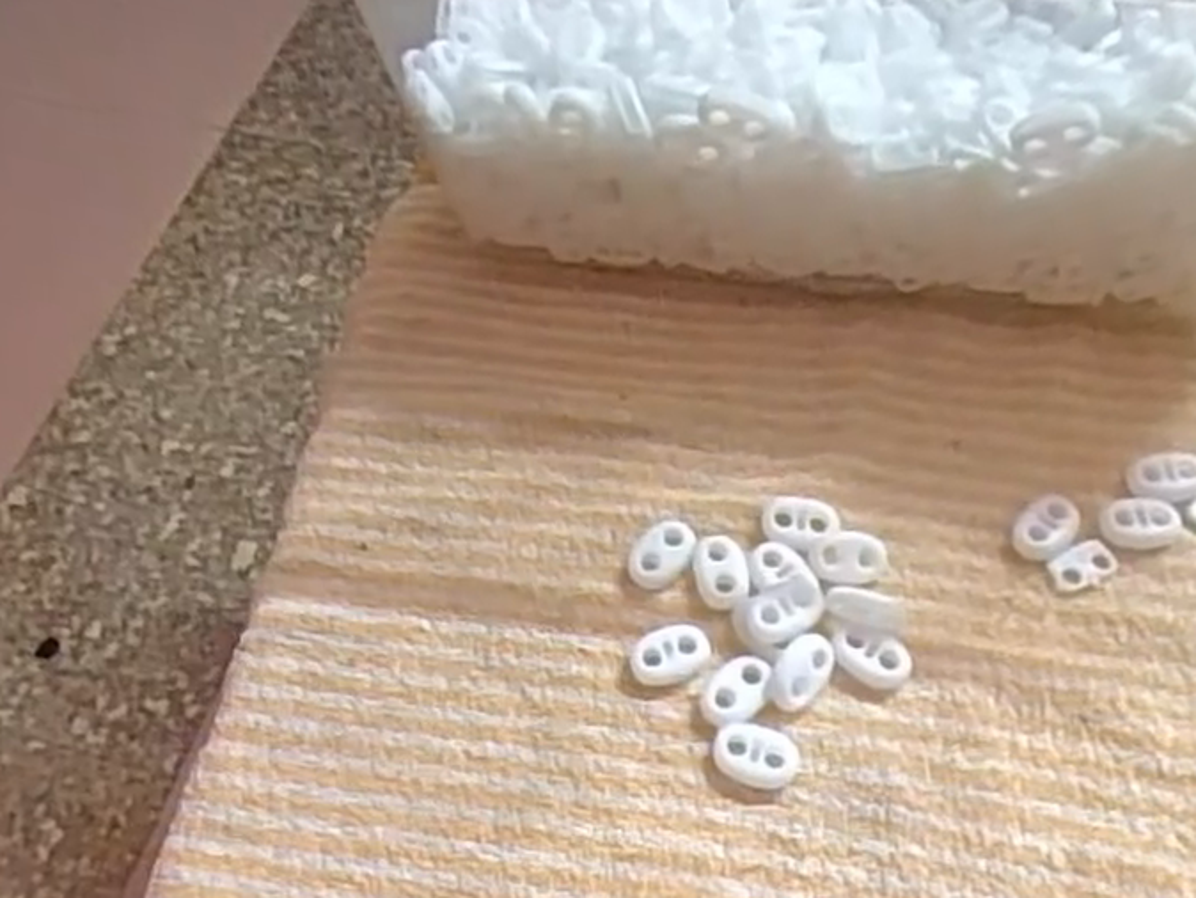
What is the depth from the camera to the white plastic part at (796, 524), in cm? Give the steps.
Edges: (761, 524), (840, 524)
Physical span across the view ≈ 2.3 cm
Span in pixels = 840 - 761 = 79 px
Focal length ≈ 1250 px
Distance from the camera = focal length · physical span / span in pixels = 1250 · 2.3 / 79 = 36.4 cm
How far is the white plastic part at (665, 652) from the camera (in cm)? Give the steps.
Edges: (629, 656), (711, 656)
Physical span across the view ≈ 2.3 cm
Span in pixels = 711 - 629 = 82 px
Distance from the camera = focal length · physical span / span in pixels = 1250 · 2.3 / 82 = 35.1 cm
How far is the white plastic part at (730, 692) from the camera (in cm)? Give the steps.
Edges: (699, 696), (767, 696)
Physical span across the view ≈ 1.8 cm
Span in pixels = 767 - 699 = 68 px
Distance from the camera = focal length · physical span / span in pixels = 1250 · 1.8 / 68 = 33.1 cm
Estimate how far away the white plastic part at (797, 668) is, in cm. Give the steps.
Edges: (801, 635), (801, 710)
Physical span across the view ≈ 2.0 cm
Span in pixels = 710 - 635 = 75 px
Distance from the camera = focal length · physical span / span in pixels = 1250 · 2.0 / 75 = 33.3 cm
